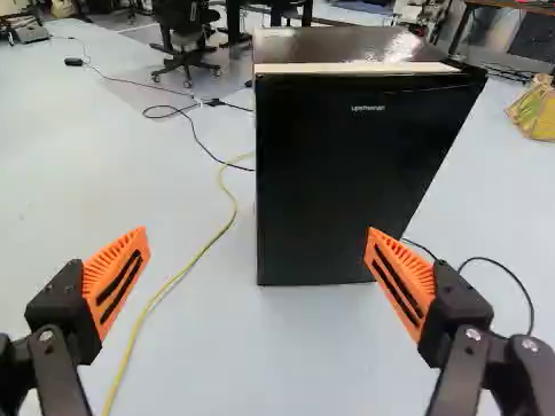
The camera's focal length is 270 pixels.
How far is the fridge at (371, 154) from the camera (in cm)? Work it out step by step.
Real span ~ 45.4 cm
Edge pixels: (256, 156), (448, 153)
Apparent span = sqrt((448 - 256)**2 + (156 - 153)**2) = 192 px
Depth = focal length * real span / apparent span = 270 * 45.4 / 192 = 63.8 cm
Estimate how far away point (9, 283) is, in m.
1.03
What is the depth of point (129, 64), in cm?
296.1
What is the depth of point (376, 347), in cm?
86.9
